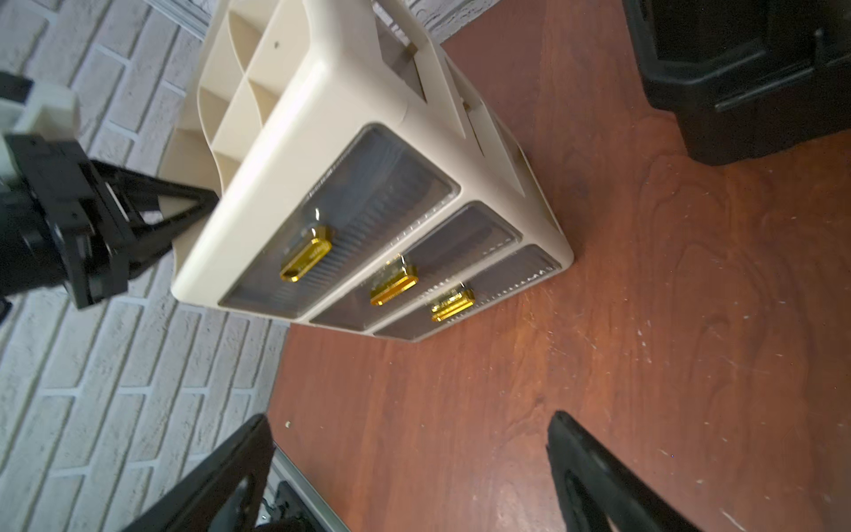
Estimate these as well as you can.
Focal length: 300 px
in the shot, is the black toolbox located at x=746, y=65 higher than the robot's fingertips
yes
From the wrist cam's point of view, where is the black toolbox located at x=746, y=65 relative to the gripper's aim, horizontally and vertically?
right by 14.6 cm; up by 10.1 cm
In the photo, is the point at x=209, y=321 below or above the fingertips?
above
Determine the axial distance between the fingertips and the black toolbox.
9.3 cm
